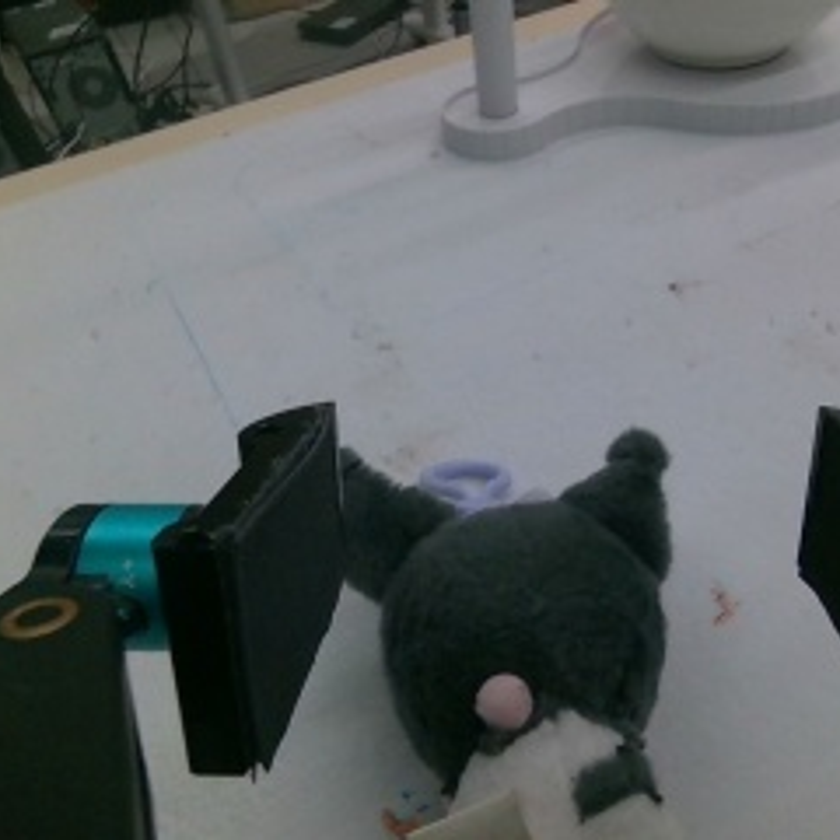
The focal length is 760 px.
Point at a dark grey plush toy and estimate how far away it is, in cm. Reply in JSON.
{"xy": [512, 586], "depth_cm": 15.0}
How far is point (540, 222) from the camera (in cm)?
32.9
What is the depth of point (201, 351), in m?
0.284
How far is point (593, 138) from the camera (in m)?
0.378
